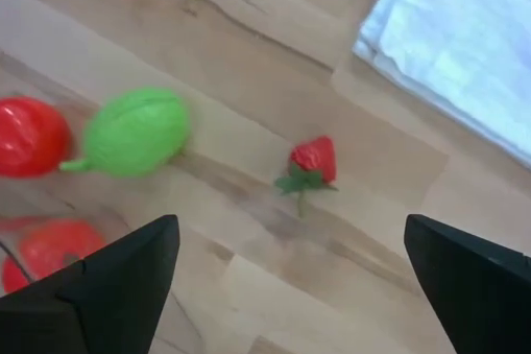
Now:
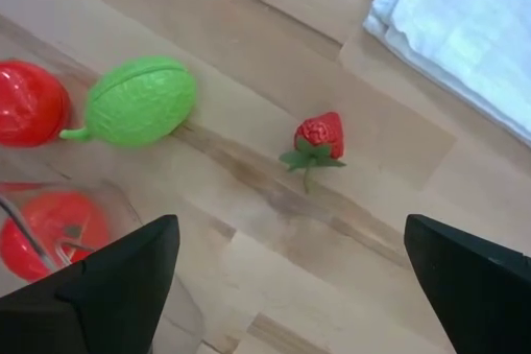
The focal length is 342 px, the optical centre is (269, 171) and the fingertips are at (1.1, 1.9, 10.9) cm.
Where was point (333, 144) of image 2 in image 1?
[325, 168]
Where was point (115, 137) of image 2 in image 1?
[113, 166]
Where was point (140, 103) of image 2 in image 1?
[136, 134]
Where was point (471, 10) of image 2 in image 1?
[456, 33]
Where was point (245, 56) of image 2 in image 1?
[238, 85]
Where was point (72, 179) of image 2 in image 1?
[73, 207]
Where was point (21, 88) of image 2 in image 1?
[23, 123]
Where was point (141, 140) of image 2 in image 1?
[138, 169]
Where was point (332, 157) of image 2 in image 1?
[324, 181]
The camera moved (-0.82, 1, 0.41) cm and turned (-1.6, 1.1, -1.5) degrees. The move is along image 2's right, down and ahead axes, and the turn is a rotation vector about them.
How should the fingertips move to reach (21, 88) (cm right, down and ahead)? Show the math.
Same point in image 1: (23, 123)
Lens distortion: small
Without the rotation = (23, 123) rotated by (1.6, -1.1, 1.5) degrees = (13, 106)
Shift in y = 106 - 88 = 18 px
Pixels from centre = 106 - 171 = -65 px
Depth = (focal length · move down - pixels from centre · move ahead) / shift = (342 · 1 - (-65) · 0.41) / 18 = (342 - (-26.65)) / 18 = 368.65 / 18 = 20.5 cm
Right of the camera ≈ -15.1 cm
Down from the camera ≈ -5.1 cm
Offset = (right, down, depth) - fingertips = (-15.1, -5.1, 20.5) - (1.1, 1.9, 10.9) = (-16.2, -7.0, 9.6) cm
Is that point where the fingertips would close? no
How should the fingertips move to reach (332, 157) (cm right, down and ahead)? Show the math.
Same point in image 1: (324, 181)
Lens distortion: small
Without the rotation = (324, 181) rotated by (1.6, -1.1, 1.5) degrees = (317, 173)
Shift in y = 173 - 157 = 16 px
Pixels from centre = 173 - 171 = 2 px
Depth = (focal length · move down - pixels from centre · move ahead) / shift = (342 · 1 - 2 · 0.41) / 16 = (342 - 0.82) / 16 = 341.18 / 16 = 21.3 cm
Right of the camera = (x - centre x) · depth / focal length = (332 - 269) · 21.3 / 342 = 3.9 cm
Down from the camera = (y - centre y) · depth / focal length = (157 - 171) · 21.3 / 342 = -0.9 cm
Offset = (right, down, depth) - fingertips = (3.9, -0.9, 21.3) - (1.1, 1.9, 10.9) = (2.8, -2.8, 10.4) cm
Is that point where the fingertips would close? no
